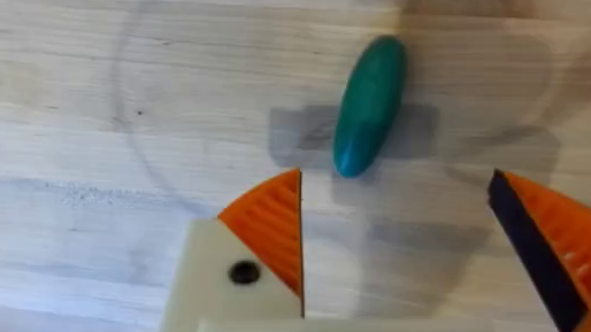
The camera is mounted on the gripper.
how far pixel 258,86 from the dark green oval vegetable at 369,105
3.1in

What's the camera's distance to pixel 504,20?
9.8in

In this photo, does the dark green oval vegetable at 369,105 lie less than 20in from the point the shot was taken from? True or false?
true

Find the depth of pixel 389,147.
11.2in

What's the camera's distance to pixel 18,226?
14.1in

What's the distance to pixel 253,106 from the camera position?
11.4in

Quick check: how far is pixel 389,147 from pixel 18,226?
12.4in

How far is pixel 253,106 located from pixel 267,151?
1.3in

